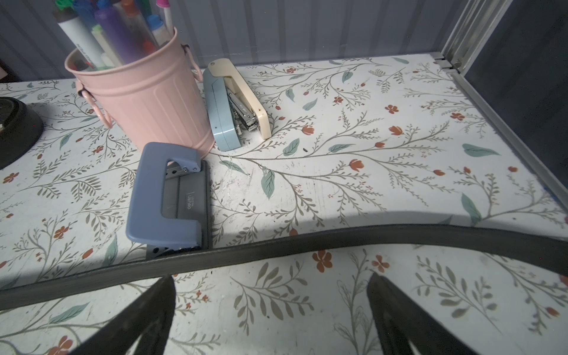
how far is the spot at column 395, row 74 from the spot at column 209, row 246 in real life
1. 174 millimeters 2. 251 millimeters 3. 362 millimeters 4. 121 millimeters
3.
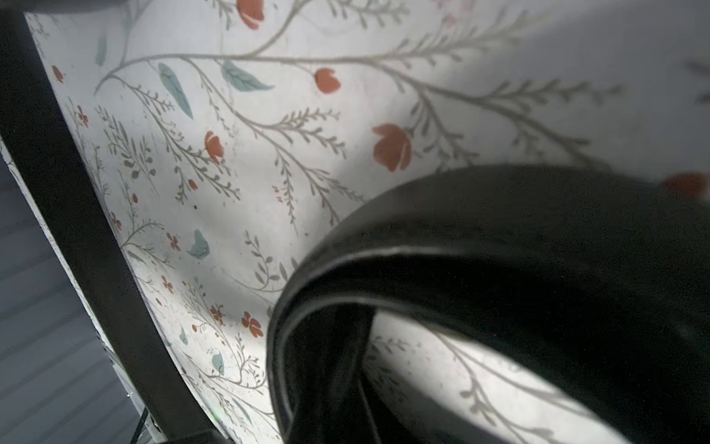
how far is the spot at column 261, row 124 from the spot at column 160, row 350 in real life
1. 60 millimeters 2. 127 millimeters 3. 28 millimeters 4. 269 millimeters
4.
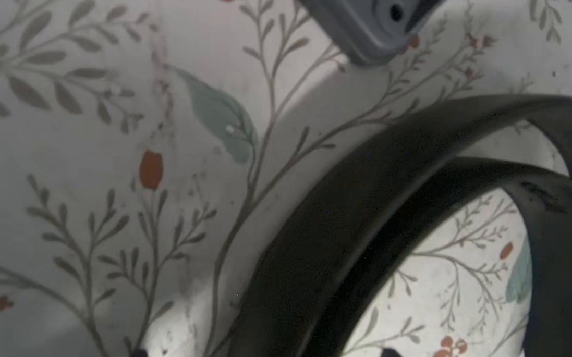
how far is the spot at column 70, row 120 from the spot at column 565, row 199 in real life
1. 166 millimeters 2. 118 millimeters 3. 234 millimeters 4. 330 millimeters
1.
